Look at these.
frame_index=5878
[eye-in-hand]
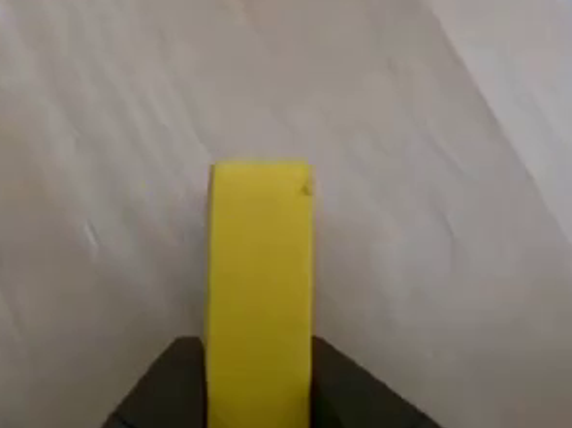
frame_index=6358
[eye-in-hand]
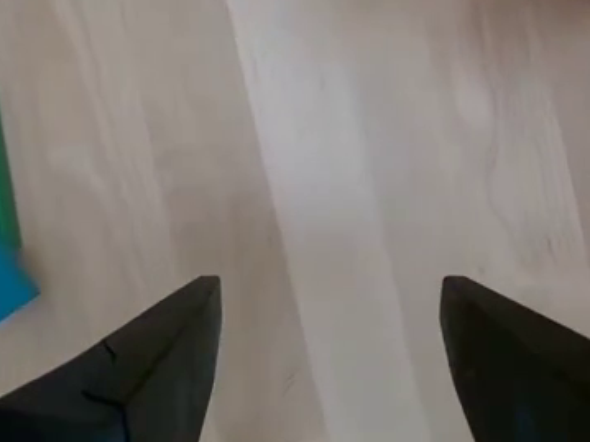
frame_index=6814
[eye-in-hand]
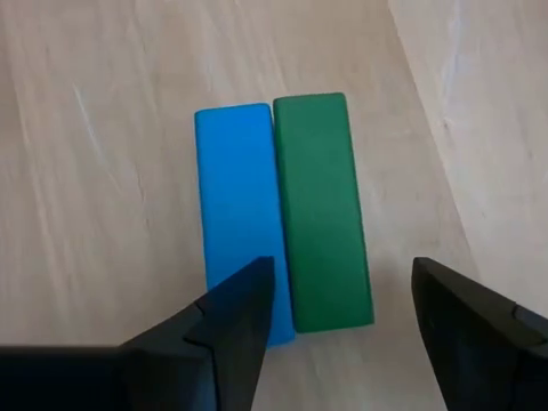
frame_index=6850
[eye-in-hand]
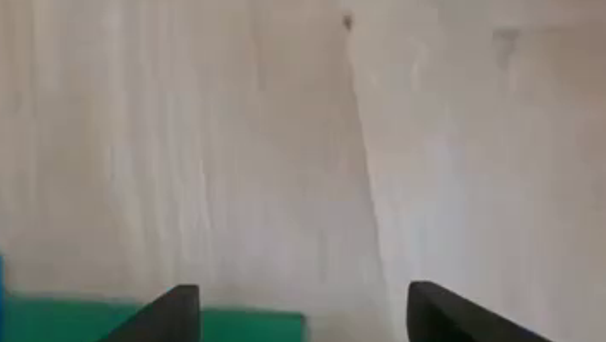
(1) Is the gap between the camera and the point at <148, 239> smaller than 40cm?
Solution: yes
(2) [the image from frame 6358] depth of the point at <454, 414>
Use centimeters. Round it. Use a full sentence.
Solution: Relative to the camera, the point at <454, 414> sits at a depth of 25cm.
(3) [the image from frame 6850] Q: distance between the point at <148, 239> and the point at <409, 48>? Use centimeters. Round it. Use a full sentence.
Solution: The straight-line distance between the point at <148, 239> and the point at <409, 48> is 10cm.
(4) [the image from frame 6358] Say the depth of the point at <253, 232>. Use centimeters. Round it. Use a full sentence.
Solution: The range from the camera to the point at <253, 232> is 24cm.
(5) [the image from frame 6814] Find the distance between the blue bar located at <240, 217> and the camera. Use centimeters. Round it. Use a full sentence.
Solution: From the lens, the blue bar located at <240, 217> is about 11cm away.
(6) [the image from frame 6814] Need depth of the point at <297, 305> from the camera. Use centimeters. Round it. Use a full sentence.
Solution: The point at <297, 305> is at a depth of 10cm.
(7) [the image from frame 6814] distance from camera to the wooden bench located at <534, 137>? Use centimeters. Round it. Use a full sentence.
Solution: The range from the camera to the wooden bench located at <534, 137> is 13cm.
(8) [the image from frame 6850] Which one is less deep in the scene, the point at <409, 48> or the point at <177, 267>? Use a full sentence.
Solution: Of the point at <177, 267> and the point at <409, 48>, the one nearer the lens is the point at <177, 267>.
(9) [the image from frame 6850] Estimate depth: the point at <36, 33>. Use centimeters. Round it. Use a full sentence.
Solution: Measured from the camera, the point at <36, 33> is 16cm away.
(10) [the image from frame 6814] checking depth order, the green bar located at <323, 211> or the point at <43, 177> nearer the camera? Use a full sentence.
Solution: Of the green bar located at <323, 211> and the point at <43, 177>, the shallower in depth is the green bar located at <323, 211>.
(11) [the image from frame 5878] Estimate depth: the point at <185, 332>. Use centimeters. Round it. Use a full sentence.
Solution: Along the camera's viewing axis, the point at <185, 332> is 11cm out.
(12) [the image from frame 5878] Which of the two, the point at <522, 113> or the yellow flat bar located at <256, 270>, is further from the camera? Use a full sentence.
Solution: Ranking the point at <522, 113> and the yellow flat bar located at <256, 270> by depth, the farther comes out as the point at <522, 113>.
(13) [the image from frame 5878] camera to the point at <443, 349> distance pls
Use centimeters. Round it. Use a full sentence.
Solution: Looking through the camera, the point at <443, 349> is about 11cm away.
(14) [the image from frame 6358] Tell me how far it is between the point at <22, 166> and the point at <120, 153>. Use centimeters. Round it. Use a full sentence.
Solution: The estimated distance from the point at <120, 153> to the point at <22, 166> is 4cm.
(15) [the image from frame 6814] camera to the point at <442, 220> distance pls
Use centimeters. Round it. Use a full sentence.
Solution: The depth at the point at <442, 220> is 12cm.
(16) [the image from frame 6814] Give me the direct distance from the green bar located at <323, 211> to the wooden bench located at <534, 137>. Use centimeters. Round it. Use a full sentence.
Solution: Measured point to point, the green bar located at <323, 211> and the wooden bench located at <534, 137> are 9cm apart.
